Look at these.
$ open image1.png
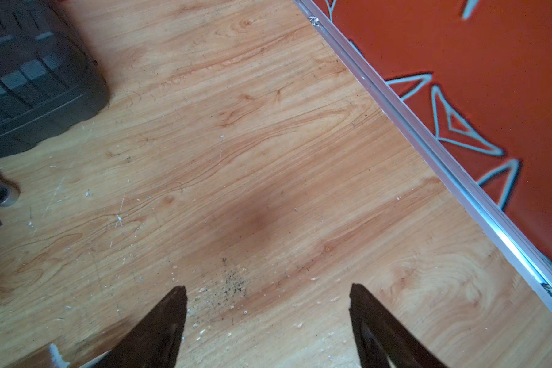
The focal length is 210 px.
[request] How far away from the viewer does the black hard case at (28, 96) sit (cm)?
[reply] 17.9 centimetres
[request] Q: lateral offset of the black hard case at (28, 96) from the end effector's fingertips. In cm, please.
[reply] left by 21.1 centimetres
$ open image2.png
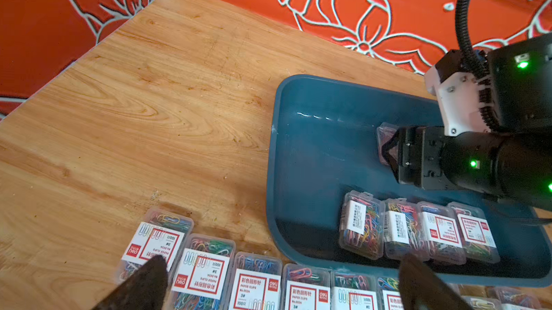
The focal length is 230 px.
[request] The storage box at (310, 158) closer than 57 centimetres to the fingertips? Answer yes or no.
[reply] yes
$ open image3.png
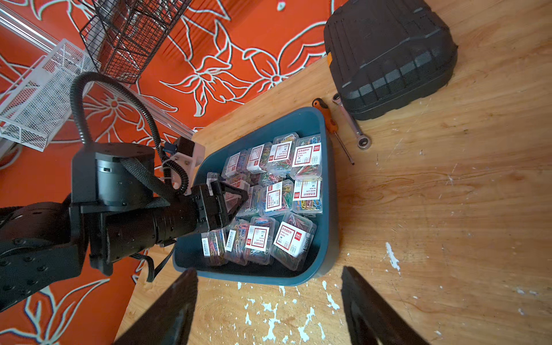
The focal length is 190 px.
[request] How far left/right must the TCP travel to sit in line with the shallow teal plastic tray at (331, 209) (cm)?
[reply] right by 7.1 centimetres
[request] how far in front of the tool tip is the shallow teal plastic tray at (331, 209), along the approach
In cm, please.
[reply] 12.3 centimetres
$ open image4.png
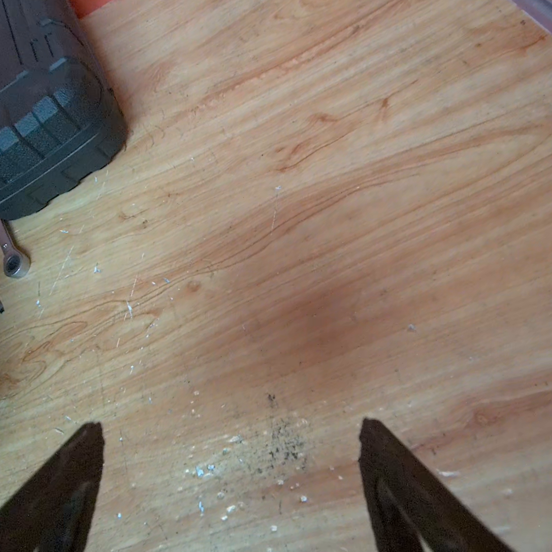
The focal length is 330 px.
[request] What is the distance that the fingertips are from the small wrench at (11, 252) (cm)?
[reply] 24.9 centimetres
